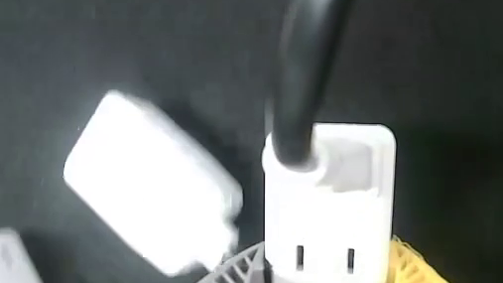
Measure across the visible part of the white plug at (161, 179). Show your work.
Physical size: about 3.7 cm
Endpoints: (116, 231), (195, 142)
Size in the image = sqrt((195 - 116)^2 + (231 - 142)^2) = 119 px
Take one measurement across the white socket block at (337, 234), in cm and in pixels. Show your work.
Physical size: about 3.0 cm
Endpoints: (265, 234), (390, 234)
Size in the image = 390 - 265 = 125 px
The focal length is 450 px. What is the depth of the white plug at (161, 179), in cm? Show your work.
Depth = focal length * physical size / size in the image = 450 * 3.7 / 119 = 14.0 cm
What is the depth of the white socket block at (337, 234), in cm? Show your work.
Depth = focal length * physical size / size in the image = 450 * 3.0 / 125 = 10.8 cm
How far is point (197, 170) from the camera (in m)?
0.14
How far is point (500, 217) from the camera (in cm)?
12.2
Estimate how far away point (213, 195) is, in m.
0.13
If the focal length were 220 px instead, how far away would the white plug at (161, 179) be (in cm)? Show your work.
Depth = focal length * physical size / size in the image = 220 * 3.7 / 119 = 6.8 cm
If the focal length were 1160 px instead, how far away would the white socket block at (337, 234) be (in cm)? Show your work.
Depth = focal length * physical size / size in the image = 1160 * 3.0 / 125 = 27.8 cm
